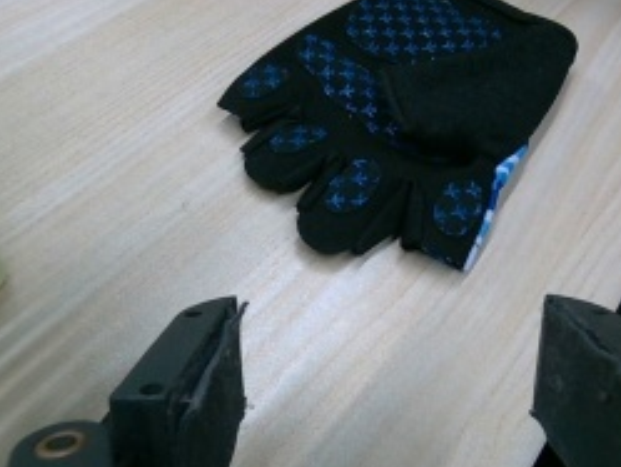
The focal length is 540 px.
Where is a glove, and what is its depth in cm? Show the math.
Position in the image: (395, 101)
Edges: (267, 52), (510, 174)
Span in the image = √((510 − 267)² + (174 − 52)²) = 272 px
True span ≈ 8.6 cm
Distance = focal length × true span / span in the image = 540 × 8.6 / 272 = 17.1 cm
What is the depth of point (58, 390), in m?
0.120
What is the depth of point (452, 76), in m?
0.172
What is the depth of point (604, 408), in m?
0.076
